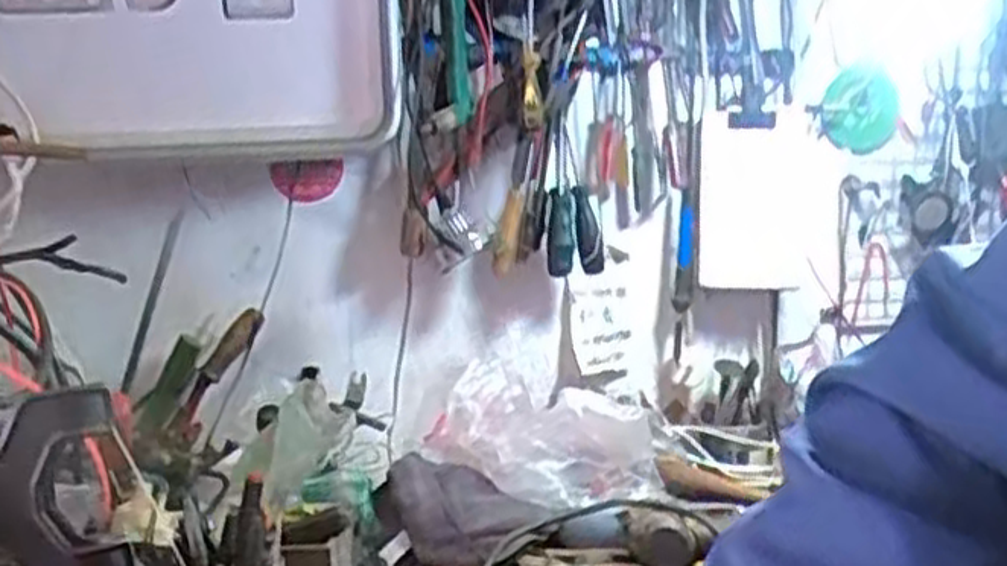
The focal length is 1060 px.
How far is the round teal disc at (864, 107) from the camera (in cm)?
127.3
